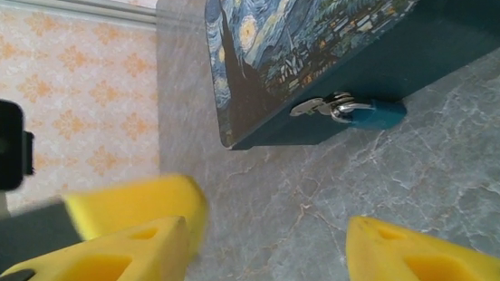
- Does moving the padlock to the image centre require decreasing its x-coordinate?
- yes
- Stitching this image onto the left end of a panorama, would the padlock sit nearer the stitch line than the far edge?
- yes
